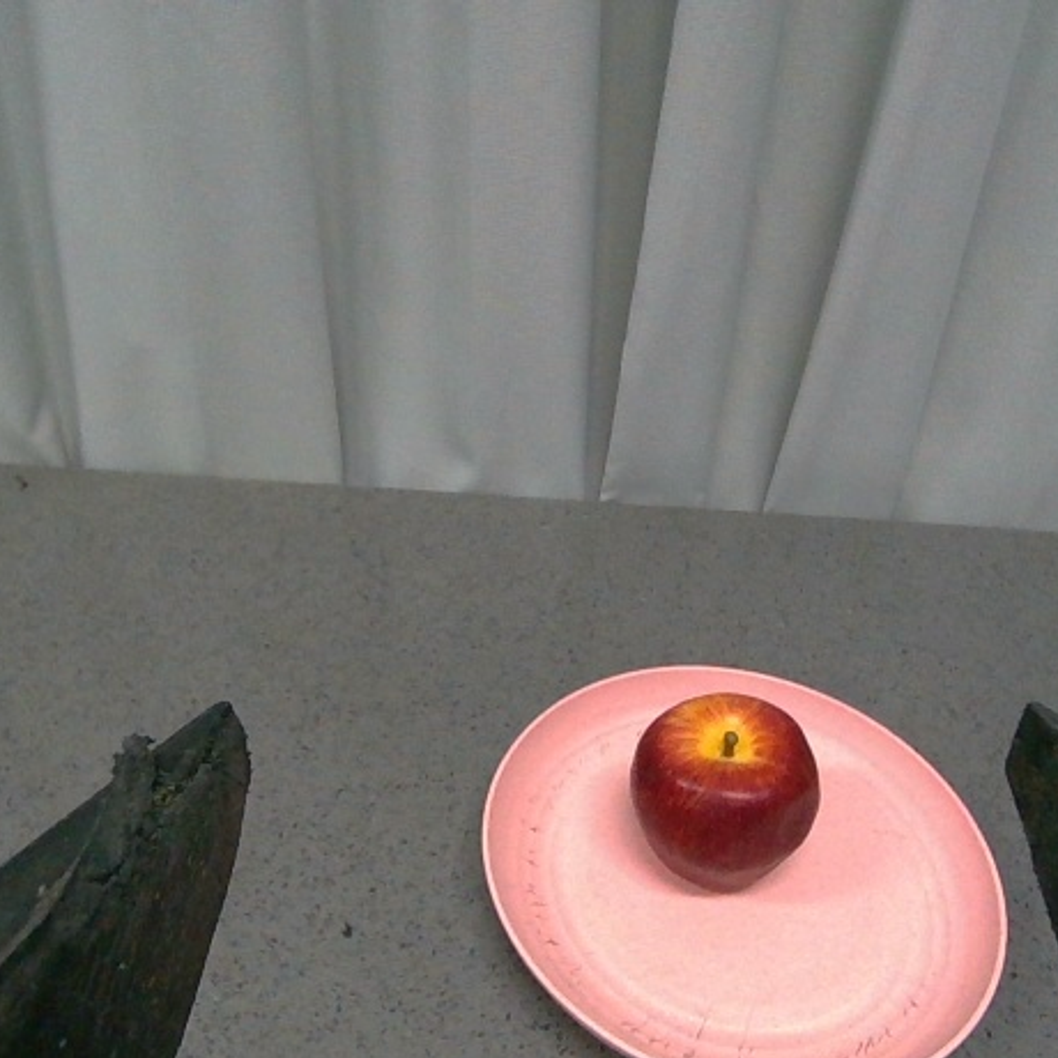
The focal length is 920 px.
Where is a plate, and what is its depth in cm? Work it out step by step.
Location: (824, 983)
Edges: (502, 764), (986, 1006)
Size in pixels = sqrt((986 - 502)^2 + (1006 - 764)^2) = 541 px
Physical size: about 22.0 cm
Distance from the camera = focal length * physical size / size in pixels = 920 * 22.0 / 541 = 37.4 cm
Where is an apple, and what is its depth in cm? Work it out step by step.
Location: (723, 780)
Edges: (671, 707), (776, 863)
Size in pixels = sqrt((776 - 671)^2 + (863 - 707)^2) = 188 px
Physical size: about 7.7 cm
Distance from the camera = focal length * physical size / size in pixels = 920 * 7.7 / 188 = 37.7 cm
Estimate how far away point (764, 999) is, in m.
0.366
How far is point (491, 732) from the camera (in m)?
0.491
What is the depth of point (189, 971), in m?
0.087
